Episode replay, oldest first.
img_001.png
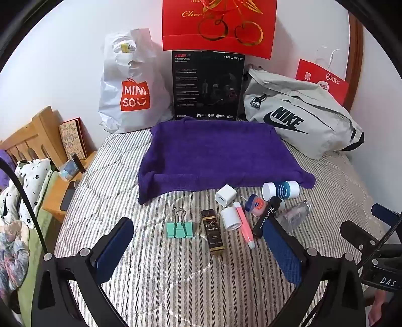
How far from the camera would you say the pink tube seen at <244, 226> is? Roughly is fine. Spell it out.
Twenty-three centimetres
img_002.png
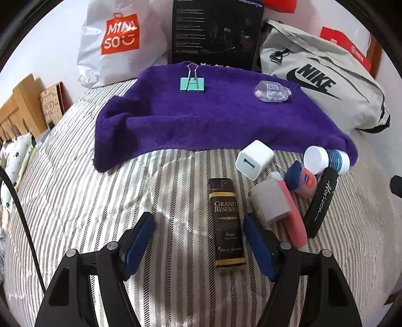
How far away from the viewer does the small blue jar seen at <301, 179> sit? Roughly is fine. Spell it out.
Thirteen centimetres
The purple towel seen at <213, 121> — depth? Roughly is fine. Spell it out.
Fourteen centimetres
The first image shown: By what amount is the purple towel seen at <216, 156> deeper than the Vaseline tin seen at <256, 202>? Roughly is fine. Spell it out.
Ten centimetres
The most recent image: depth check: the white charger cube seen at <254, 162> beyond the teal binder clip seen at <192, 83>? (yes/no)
No
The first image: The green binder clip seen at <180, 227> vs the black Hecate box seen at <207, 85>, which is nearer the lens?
The green binder clip
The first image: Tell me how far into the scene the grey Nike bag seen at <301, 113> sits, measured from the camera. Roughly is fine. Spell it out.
Thirty-three centimetres
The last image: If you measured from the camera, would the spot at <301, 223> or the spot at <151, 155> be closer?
The spot at <301, 223>
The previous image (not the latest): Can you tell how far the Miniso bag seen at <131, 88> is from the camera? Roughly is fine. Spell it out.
Thirty-three centimetres
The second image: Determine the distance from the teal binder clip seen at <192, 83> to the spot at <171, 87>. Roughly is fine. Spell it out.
Four centimetres
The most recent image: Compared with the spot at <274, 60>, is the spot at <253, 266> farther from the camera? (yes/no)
No
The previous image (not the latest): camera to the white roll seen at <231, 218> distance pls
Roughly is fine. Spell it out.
Twenty-three centimetres
